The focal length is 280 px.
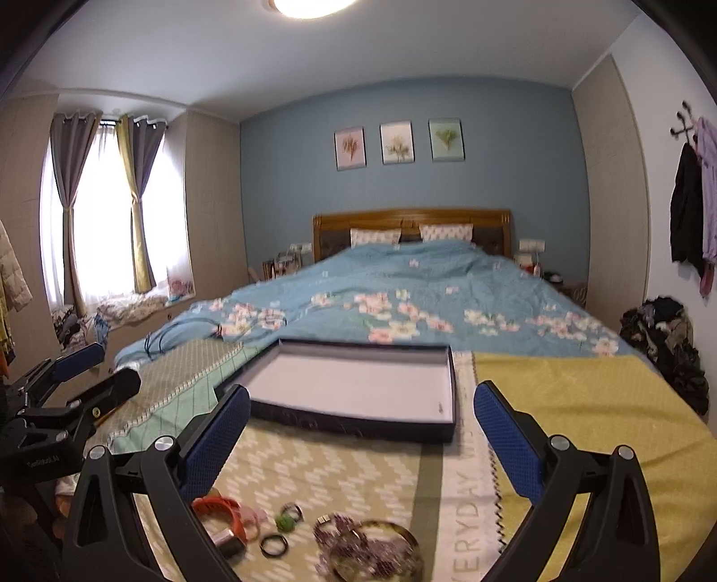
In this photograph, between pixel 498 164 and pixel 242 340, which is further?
pixel 498 164

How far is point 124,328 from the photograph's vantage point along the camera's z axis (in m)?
1.565

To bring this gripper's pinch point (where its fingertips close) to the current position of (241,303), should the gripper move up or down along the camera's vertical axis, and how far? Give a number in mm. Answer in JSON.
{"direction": "up", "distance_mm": 67}

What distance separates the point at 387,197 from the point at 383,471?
246.9cm

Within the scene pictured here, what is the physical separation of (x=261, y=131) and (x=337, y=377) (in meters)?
3.219

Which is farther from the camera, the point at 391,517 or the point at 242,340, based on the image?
the point at 242,340

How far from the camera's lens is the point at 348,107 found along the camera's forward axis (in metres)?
2.198

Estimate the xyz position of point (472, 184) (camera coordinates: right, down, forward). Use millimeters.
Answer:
(992, -1114, 2110)

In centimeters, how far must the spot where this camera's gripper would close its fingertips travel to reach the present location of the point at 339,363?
32.6

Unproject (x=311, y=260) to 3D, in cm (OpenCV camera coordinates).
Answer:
(-49.5, -51.2, 277.5)

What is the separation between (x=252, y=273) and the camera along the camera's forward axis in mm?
3018

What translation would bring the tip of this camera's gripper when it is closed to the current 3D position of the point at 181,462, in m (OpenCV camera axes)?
(-0.052, 0.007, -0.072)

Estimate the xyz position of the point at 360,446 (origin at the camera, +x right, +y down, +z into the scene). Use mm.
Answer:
(1, 144, 267)

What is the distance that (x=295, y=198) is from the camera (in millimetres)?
2648

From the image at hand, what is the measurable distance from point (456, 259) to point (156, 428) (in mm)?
1887

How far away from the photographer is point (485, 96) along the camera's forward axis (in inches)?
70.07

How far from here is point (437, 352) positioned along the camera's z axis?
0.422m

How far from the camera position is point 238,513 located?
173 millimetres

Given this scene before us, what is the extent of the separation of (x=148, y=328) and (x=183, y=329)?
1399mm

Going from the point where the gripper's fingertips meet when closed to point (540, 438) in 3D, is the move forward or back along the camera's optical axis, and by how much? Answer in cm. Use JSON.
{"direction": "back", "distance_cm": 6.4}

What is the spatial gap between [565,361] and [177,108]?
326.0 cm

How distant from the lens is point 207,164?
7.388 ft

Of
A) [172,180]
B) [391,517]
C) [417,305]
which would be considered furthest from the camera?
[172,180]

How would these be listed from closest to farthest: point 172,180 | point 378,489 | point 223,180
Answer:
point 378,489 → point 172,180 → point 223,180

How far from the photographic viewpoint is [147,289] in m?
2.039

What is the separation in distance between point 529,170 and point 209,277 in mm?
3241

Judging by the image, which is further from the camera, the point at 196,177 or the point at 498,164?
the point at 196,177
